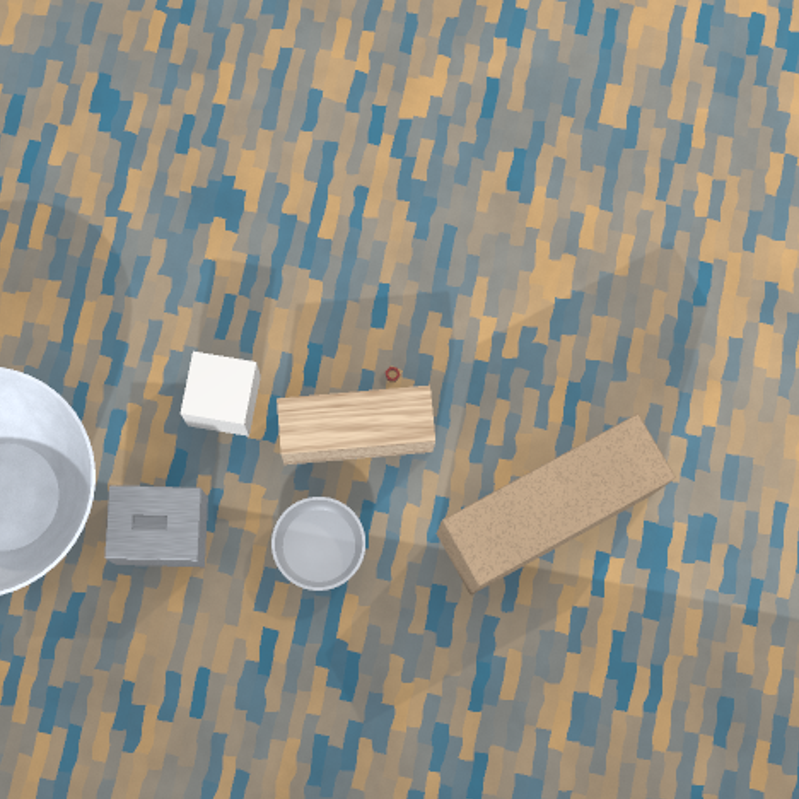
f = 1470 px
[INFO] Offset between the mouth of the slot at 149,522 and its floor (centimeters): 0.6
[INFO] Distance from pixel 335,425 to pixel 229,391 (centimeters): 7.7
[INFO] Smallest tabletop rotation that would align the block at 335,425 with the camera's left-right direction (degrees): 5
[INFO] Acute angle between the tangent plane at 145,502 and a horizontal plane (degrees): 0
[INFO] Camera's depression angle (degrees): 78
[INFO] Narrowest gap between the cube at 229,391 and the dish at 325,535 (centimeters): 6.1
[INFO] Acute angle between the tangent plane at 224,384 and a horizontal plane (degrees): 0
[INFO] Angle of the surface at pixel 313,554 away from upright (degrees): 90
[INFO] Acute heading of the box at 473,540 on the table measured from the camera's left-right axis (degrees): 29
